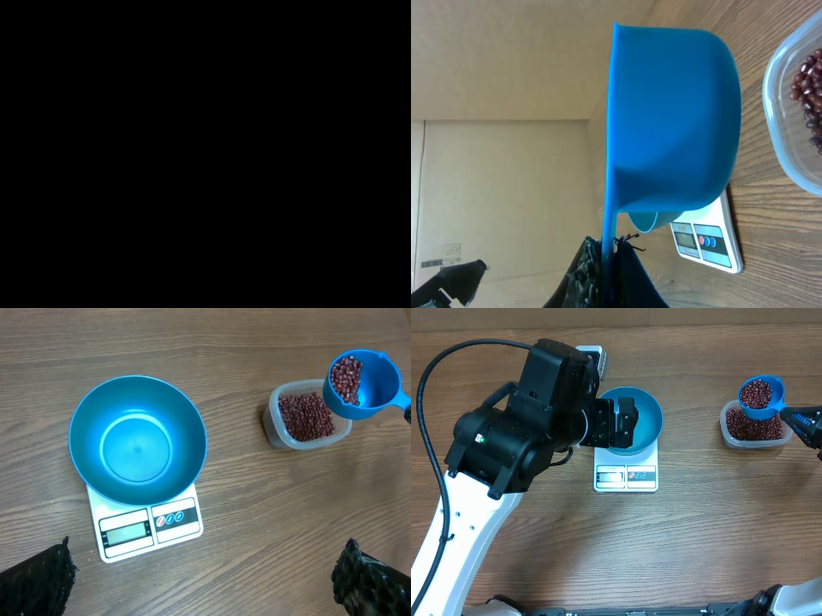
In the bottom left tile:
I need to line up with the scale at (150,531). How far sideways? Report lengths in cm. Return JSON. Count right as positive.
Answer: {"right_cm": -9}
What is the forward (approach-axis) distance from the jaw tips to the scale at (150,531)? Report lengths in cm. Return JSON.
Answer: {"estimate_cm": 25}
